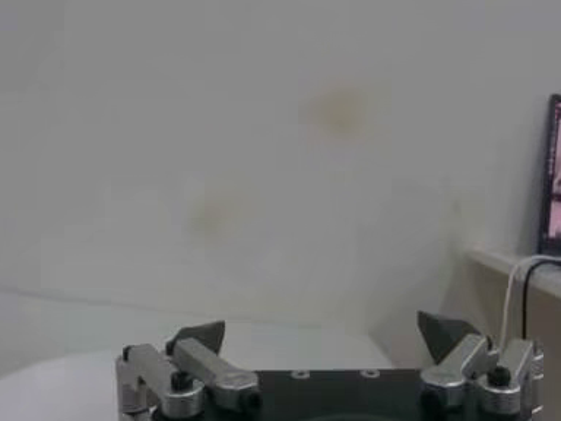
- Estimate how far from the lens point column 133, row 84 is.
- about 0.664 meters
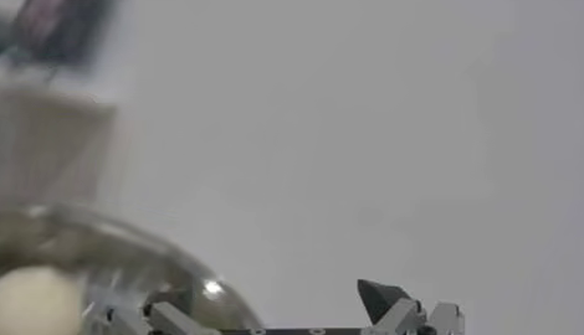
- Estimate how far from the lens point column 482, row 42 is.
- about 0.482 meters
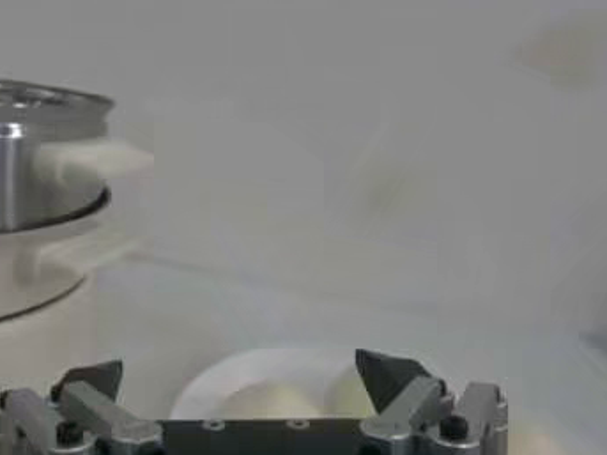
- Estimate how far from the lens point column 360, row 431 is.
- about 0.165 meters
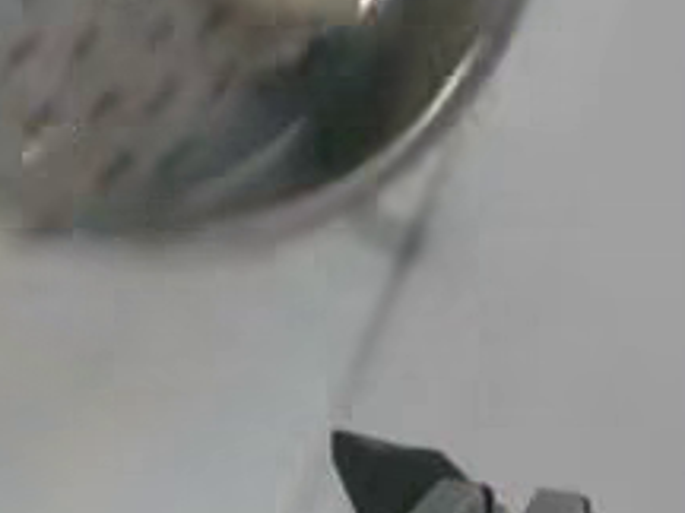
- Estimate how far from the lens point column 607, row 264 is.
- about 0.563 meters
